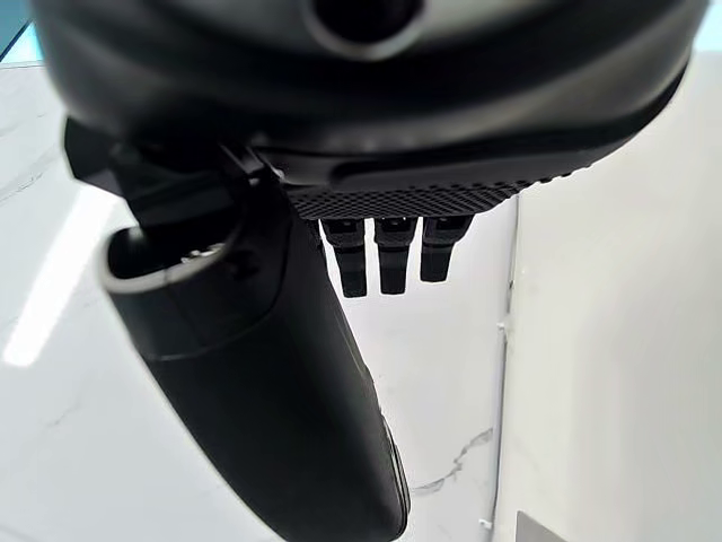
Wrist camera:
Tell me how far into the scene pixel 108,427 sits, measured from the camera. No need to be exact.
That's 39 cm.

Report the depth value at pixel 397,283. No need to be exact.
19 cm or so.

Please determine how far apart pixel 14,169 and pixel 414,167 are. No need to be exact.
approx 78 cm

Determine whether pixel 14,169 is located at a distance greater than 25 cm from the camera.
Yes.

